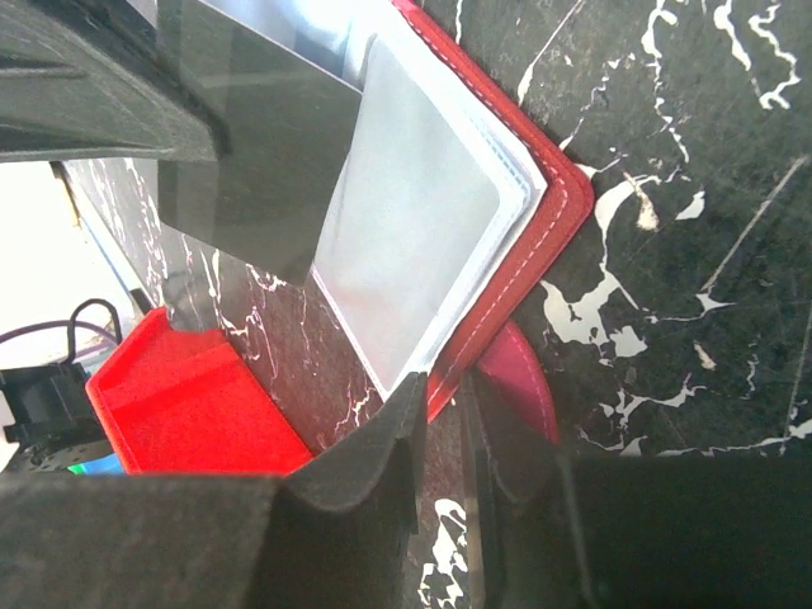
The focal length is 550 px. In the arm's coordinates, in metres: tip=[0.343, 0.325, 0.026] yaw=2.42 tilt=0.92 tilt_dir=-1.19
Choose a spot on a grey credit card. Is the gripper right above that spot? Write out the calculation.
Grey credit card: at (245, 202)
Going straight down, the gripper lands at: (449, 377)
Offset right in the picture ≈ -0.074 m
Offset up in the picture ≈ 0.035 m
Picture right, in the arm's axes = (cos(yaw), sin(yaw)) = (cos(2.42), sin(2.42)) = (-0.751, 0.661)
Picture up, in the arm's axes = (-sin(yaw), cos(yaw)) = (-0.661, -0.751)
Move = offset right × picture right + offset up × picture up = -0.074 × (-0.751, 0.661) + 0.035 × (-0.661, -0.751) = (0.032, -0.075) m
Goal = tip + move = (0.343, 0.325) + (0.032, -0.075) = (0.375, 0.250) m
Length of the move = √(0.032² + (-0.075)²) = 0.082 m
Lined up (within 0.02 m)? 0.082 ≥ 0.02, so no
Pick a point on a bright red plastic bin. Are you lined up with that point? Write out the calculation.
Bright red plastic bin: at (189, 415)
Going straight down, the gripper lands at: (449, 377)
Offset right in the picture ≈ -0.168 m
Offset up in the picture ≈ -0.100 m
Picture right, in the arm's axes = (cos(yaw), sin(yaw)) = (cos(2.42), sin(2.42)) = (-0.751, 0.661)
Picture up, in the arm's axes = (-sin(yaw), cos(yaw)) = (-0.661, -0.751)
Move = offset right × picture right + offset up × picture up = -0.168 × (-0.751, 0.661) + (-0.100) × (-0.661, -0.751) = (0.192, -0.036) m
Goal = tip + move = (0.343, 0.325) + (0.192, -0.036) = (0.535, 0.289) m
Length of the move = √(0.192² + (-0.036)²) = 0.195 m
Lined up (within 0.02 m)? 0.195 ≥ 0.02, so no
